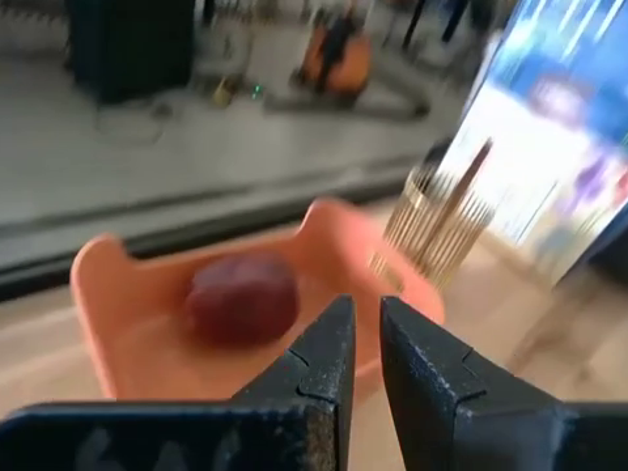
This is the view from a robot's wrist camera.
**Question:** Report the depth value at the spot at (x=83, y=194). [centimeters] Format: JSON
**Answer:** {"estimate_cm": 175.8}

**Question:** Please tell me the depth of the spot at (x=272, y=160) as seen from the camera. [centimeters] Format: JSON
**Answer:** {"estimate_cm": 231.0}

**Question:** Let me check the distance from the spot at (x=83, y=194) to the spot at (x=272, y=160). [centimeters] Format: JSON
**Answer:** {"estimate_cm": 93.8}

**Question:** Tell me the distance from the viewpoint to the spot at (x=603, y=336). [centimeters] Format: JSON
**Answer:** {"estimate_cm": 42.0}

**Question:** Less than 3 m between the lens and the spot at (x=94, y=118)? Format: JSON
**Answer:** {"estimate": true}

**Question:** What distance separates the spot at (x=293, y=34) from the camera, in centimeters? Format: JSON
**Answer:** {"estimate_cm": 417.7}

